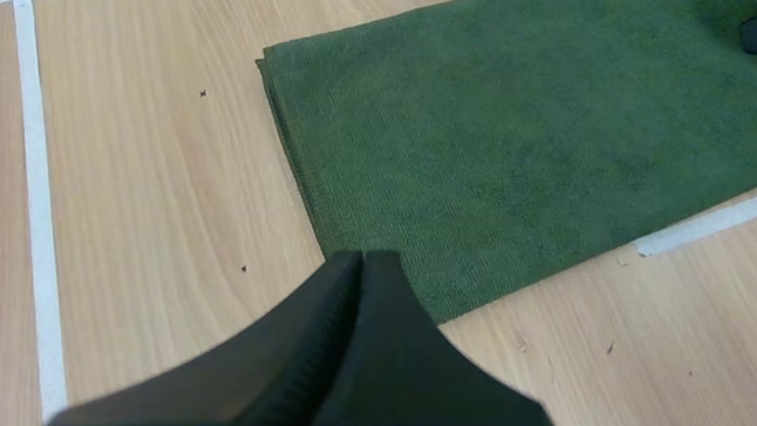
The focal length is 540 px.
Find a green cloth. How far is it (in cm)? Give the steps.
Position in the image: (503, 133)
Opposite edges: (305, 201), (746, 54)
Size in the image = √((746 − 305)² + (201 − 54)²) = 465 px
Physical size ≈ 31.3 cm
Distance from the camera = focal length × physical size ÷ size in the image = 540 × 31.3 ÷ 465 = 36.3 cm
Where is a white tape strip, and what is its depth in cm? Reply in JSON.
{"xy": [48, 327], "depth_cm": 28.4}
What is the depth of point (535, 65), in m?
0.359
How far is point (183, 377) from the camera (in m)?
0.064
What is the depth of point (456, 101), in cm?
34.8
